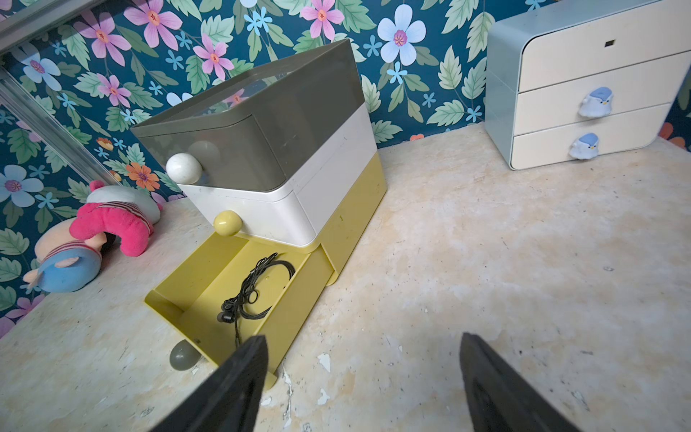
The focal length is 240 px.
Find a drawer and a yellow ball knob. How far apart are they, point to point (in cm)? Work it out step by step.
Drawer: at (627, 131), depth: about 31.7 cm
Yellow ball knob: at (226, 222), depth: about 27.3 cm
Gap across the image: about 51.4 cm
Depth gap = 31.7 - 27.3 = 4.4 cm
Distance = sqrt(gap across the image^2 + depth gap^2) = sqrt(51.4^2 + 4.4^2) = 51.6 cm
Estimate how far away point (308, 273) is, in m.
0.271
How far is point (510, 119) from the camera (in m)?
0.335
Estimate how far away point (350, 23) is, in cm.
44.4
